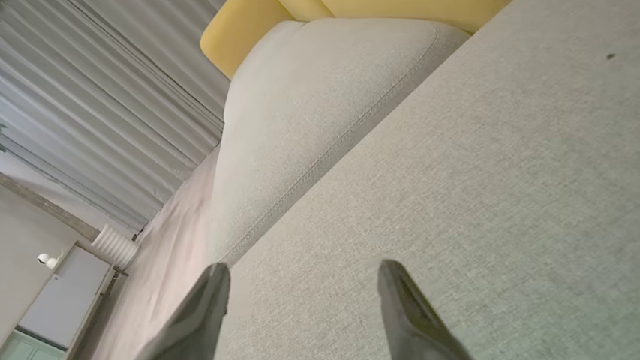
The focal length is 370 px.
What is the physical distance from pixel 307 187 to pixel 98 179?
3839 millimetres

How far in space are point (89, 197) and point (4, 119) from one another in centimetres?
99.8

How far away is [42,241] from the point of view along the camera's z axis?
2.830 meters

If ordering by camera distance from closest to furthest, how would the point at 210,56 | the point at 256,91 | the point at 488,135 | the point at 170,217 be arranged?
the point at 488,135
the point at 256,91
the point at 210,56
the point at 170,217

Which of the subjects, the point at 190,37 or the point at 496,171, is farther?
the point at 190,37

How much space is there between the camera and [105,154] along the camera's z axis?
3.628m

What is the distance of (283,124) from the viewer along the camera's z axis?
0.694 m

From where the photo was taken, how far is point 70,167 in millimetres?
3599

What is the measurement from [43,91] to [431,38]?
12.806 feet

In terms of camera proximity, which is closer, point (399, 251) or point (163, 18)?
point (399, 251)

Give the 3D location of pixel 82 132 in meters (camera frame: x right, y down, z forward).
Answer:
(-2.277, -0.461, 3.519)

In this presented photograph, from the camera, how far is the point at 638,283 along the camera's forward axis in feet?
0.429

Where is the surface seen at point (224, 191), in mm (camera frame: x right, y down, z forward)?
(-191, 24, 738)

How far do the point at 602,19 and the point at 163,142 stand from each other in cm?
386.0

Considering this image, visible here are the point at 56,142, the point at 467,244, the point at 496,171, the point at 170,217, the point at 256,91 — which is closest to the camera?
the point at 467,244

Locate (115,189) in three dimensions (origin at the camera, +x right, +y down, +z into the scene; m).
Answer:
(-2.116, 0.090, 3.753)

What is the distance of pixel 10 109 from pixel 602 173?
4.398m

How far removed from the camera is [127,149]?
11.982 feet

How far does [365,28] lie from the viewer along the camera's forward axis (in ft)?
2.539

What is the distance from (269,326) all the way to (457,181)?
0.535 ft

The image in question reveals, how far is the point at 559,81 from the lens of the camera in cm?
23.3

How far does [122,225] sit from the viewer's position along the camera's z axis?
12.533 feet
